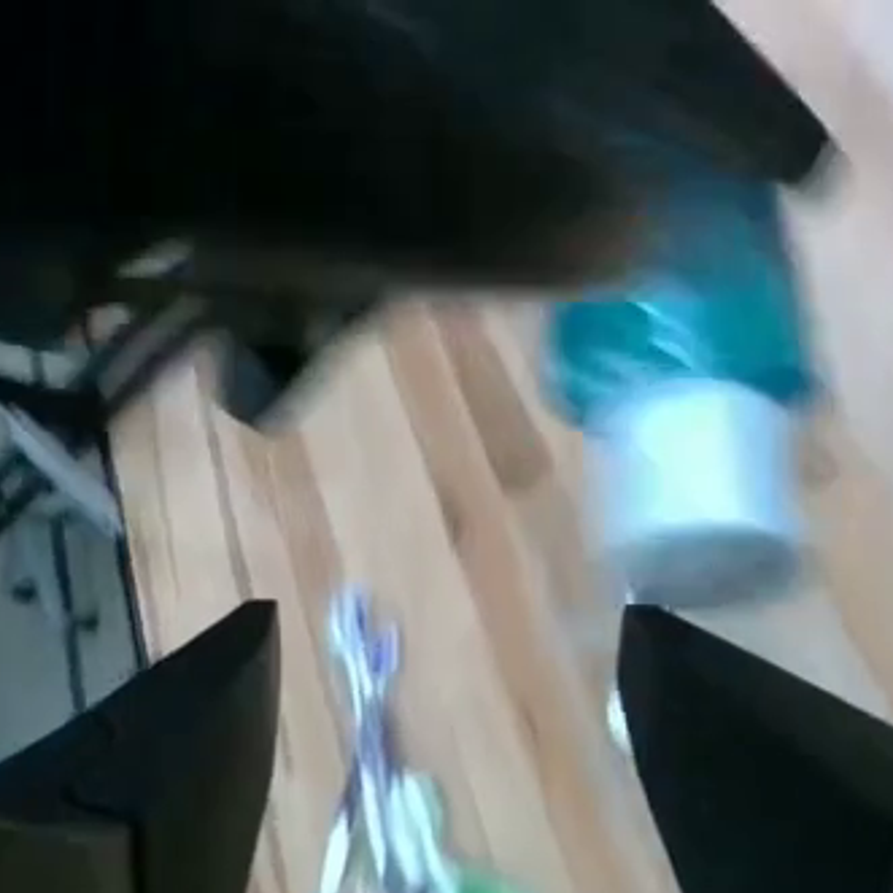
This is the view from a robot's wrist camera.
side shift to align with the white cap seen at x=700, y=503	0.03 m right.
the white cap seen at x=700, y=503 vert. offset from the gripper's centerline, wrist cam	0.02 m up.
